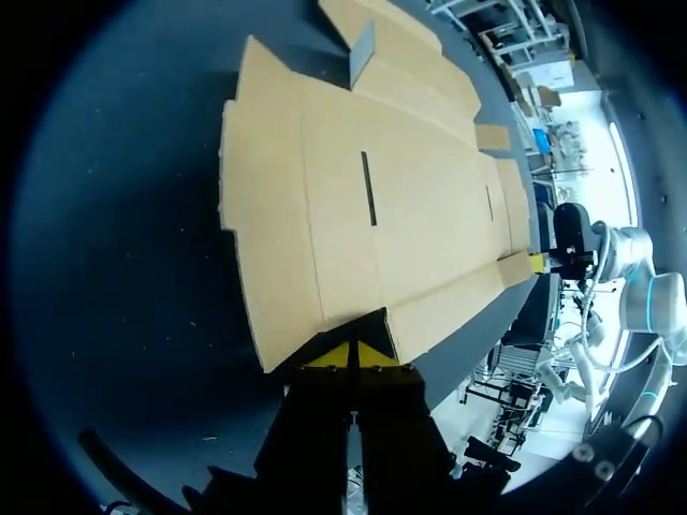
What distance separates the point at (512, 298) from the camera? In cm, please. 30.3
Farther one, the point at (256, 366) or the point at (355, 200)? point at (355, 200)
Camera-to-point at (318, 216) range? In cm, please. 10.3
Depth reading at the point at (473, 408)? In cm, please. 210.0
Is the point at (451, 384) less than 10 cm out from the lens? Nope
